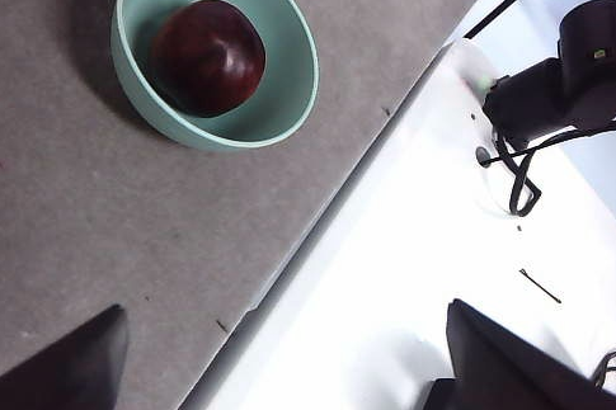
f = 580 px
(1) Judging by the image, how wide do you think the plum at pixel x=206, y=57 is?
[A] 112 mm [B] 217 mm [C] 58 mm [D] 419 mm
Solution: C
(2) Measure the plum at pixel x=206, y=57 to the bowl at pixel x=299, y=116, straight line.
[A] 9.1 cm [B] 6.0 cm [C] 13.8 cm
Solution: B
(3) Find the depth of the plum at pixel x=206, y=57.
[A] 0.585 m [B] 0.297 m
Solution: B
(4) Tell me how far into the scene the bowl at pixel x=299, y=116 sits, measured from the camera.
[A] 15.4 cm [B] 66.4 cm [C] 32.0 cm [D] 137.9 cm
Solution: C
